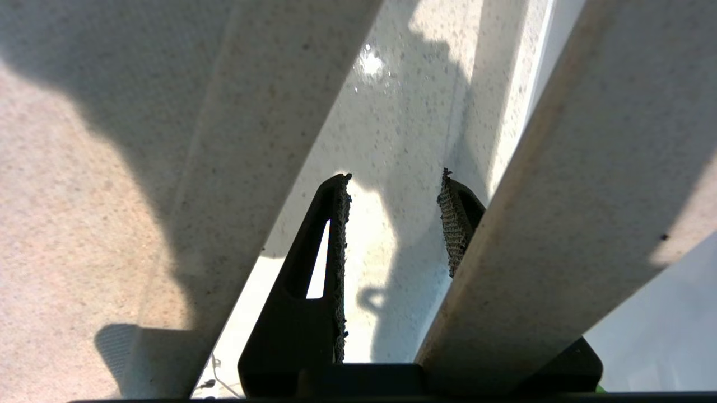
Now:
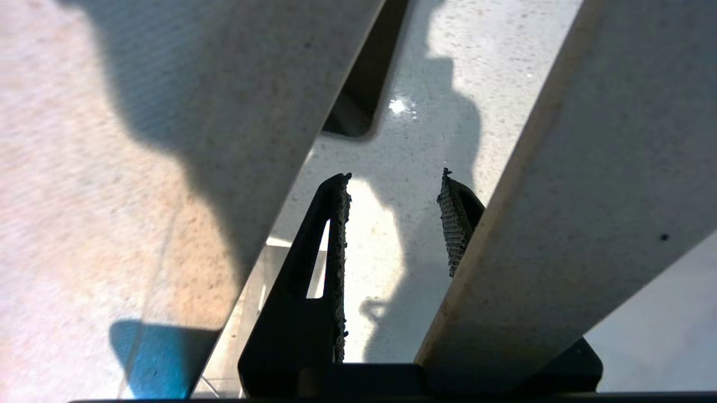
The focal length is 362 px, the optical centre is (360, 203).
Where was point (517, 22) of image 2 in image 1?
out of view
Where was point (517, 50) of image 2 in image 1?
out of view
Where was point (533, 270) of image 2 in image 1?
on the gripper
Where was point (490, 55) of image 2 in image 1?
out of view
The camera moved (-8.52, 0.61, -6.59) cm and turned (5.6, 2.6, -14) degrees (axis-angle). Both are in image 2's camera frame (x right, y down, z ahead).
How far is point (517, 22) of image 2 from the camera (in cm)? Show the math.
Same point in image 1: out of view, so can't triangulate
Estimated depth ≈ 27.4 cm
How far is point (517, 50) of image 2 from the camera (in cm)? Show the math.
Same point in image 1: out of view, so can't triangulate
Estimated depth ≈ 28.3 cm
